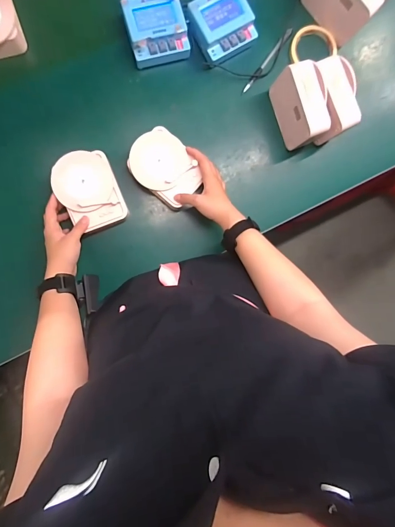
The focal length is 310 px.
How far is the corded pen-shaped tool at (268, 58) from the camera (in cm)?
60.6
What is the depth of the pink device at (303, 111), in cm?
58.0
